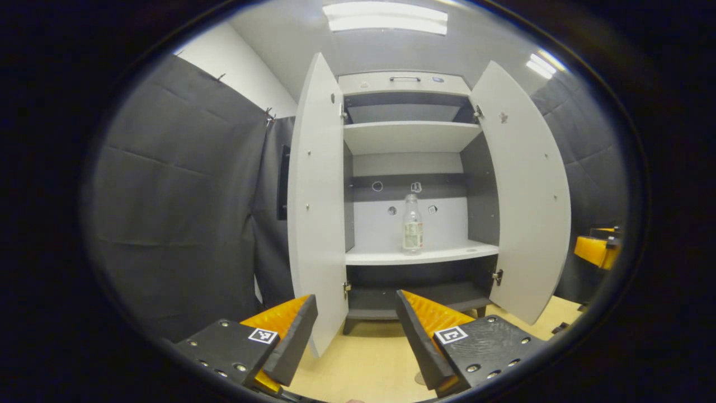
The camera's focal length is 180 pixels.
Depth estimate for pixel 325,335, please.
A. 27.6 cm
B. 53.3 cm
A
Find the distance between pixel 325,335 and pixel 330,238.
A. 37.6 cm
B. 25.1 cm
B
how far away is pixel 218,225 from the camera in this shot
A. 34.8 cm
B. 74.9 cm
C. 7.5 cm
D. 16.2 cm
B
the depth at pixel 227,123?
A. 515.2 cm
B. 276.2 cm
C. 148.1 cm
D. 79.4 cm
D
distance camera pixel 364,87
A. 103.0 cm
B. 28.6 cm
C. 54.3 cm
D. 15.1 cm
C
